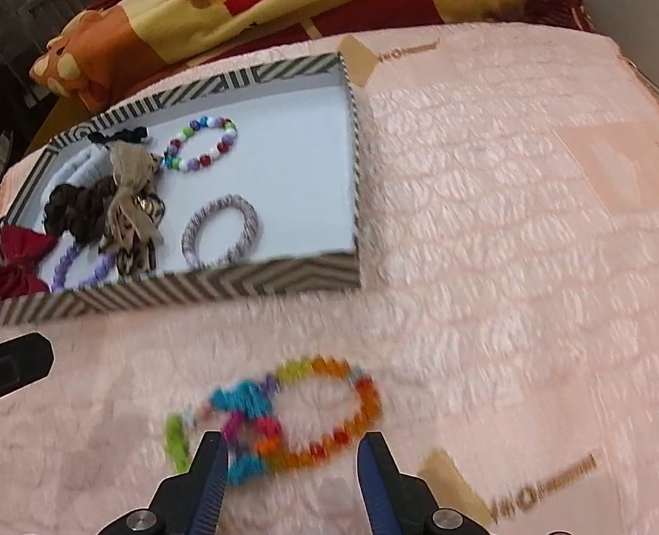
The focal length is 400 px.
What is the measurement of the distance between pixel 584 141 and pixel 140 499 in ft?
1.32

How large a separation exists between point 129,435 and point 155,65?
38.8 cm

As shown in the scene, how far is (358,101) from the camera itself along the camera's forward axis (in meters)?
0.33

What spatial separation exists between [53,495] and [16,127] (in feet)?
2.46

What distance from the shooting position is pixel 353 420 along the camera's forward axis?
17.9 cm

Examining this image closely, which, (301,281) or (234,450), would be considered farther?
(301,281)

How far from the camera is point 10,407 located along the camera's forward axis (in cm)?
21.4

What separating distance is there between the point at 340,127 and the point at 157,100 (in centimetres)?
18.6

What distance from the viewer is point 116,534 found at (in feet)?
0.19

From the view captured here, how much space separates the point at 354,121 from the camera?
25.4 centimetres

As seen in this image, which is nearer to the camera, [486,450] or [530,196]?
[486,450]

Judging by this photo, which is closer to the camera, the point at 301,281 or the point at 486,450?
the point at 486,450

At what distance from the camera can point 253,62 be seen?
361 millimetres

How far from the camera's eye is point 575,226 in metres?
0.23

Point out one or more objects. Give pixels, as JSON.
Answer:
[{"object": "multicoloured bead bracelet", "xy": [315, 420]}]

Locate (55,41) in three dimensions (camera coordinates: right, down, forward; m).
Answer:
(-0.400, -0.382, 0.440)

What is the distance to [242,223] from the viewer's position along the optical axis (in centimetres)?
26.2

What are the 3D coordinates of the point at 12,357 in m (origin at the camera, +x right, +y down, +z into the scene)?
(-0.116, 0.028, 0.110)
